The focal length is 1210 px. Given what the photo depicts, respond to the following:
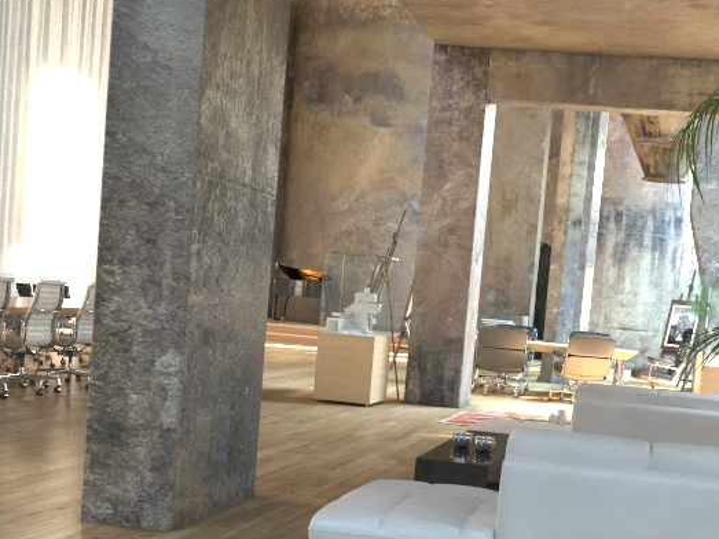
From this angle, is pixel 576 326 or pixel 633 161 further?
pixel 633 161

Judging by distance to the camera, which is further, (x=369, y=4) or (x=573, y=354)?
(x=369, y=4)

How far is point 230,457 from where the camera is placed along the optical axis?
6239mm

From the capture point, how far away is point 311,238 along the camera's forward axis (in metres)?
27.9

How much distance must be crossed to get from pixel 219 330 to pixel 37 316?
5575 mm

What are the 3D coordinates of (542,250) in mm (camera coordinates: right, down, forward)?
(4116, -421, 27171)

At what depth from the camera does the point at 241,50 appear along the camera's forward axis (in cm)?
603

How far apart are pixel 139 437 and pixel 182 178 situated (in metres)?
1.19

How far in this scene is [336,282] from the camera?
1570 inches

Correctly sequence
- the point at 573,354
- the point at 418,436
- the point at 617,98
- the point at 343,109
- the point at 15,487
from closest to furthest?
the point at 15,487, the point at 418,436, the point at 617,98, the point at 573,354, the point at 343,109

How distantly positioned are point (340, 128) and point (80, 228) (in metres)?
7.14

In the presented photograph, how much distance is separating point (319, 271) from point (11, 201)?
8753mm

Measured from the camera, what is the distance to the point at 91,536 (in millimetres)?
5332

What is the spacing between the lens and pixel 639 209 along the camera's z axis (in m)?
25.7

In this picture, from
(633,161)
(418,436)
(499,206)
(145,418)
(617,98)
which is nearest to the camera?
(145,418)

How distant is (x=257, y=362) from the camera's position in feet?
21.5

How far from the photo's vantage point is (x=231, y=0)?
231 inches

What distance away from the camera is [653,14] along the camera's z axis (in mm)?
10858

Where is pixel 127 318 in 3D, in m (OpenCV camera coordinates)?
(-1.05, 0.23, 5.65)

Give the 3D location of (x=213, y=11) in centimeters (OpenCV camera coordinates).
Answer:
(-64, -114, 568)

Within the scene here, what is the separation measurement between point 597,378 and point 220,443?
31.6 ft

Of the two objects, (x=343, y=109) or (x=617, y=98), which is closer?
(x=617, y=98)

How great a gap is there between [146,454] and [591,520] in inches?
90.8
